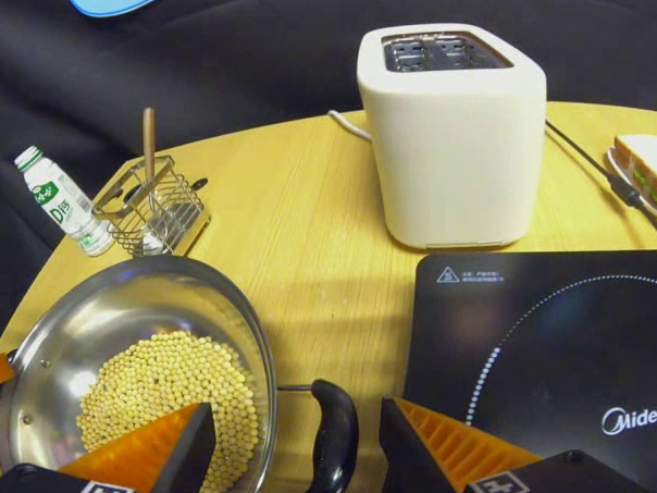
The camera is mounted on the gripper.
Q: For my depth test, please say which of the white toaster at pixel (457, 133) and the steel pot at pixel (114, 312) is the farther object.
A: steel pot
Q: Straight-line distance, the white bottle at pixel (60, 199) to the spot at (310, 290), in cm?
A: 33.6
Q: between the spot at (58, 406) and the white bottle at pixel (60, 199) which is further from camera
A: white bottle at pixel (60, 199)
